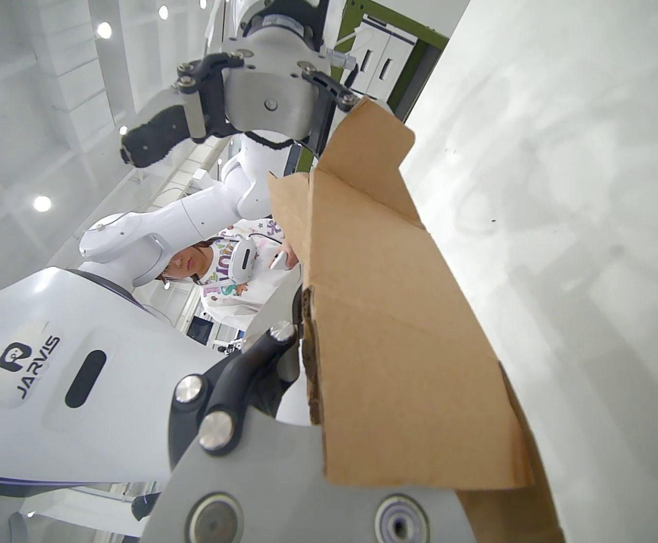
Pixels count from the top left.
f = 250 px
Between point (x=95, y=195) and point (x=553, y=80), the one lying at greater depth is point (x=95, y=195).
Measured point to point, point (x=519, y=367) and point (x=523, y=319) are 3.8cm apart.
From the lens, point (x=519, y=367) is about 18.2cm away.
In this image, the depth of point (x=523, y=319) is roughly 18.9cm.
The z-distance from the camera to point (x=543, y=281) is 18.0cm.
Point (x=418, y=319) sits 7.6cm from the camera.
